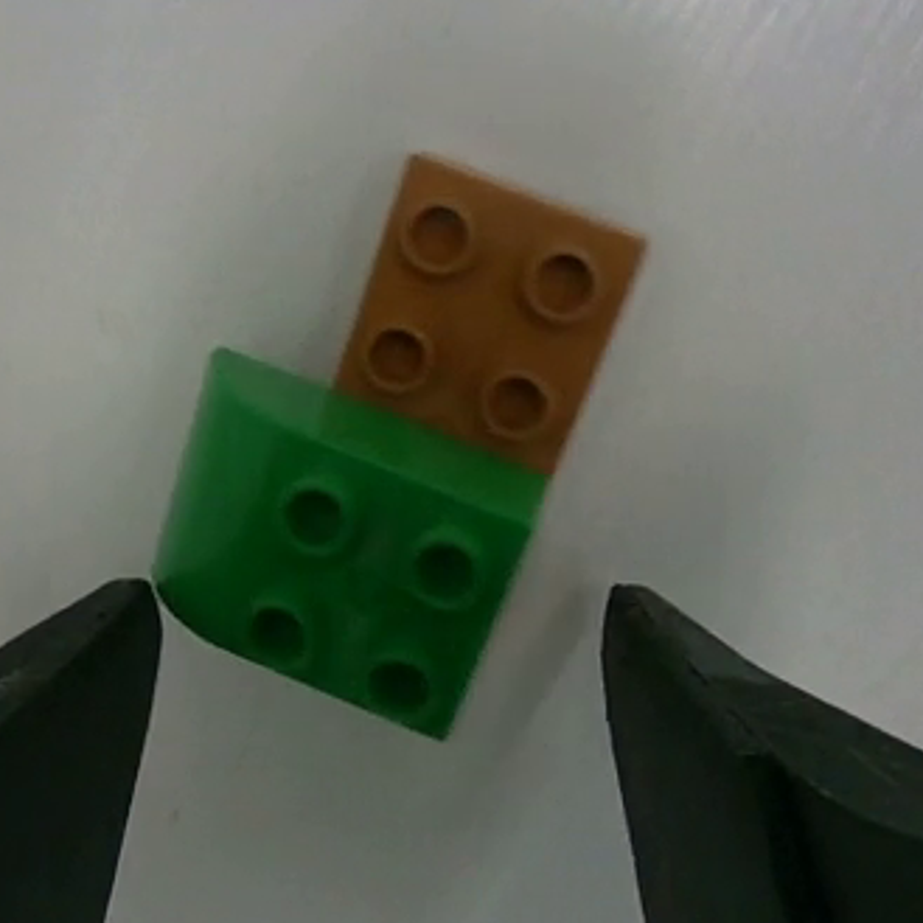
To place a cup beside the small green brick at (343,545) on the side away from the orange brick at (500,284), should it go left or right of the small green brick at (343,545) in the image?
Answer:
left
If this photo were flipped left-to-right, would the orange brick at (500,284) appear to the left or right of the small green brick at (343,545)?
Answer:
left
In a y-up frame laid over the photo, is the y component of the offset vector from the small green brick at (343,545) toward the orange brick at (500,284) positive or negative?
Answer:
positive
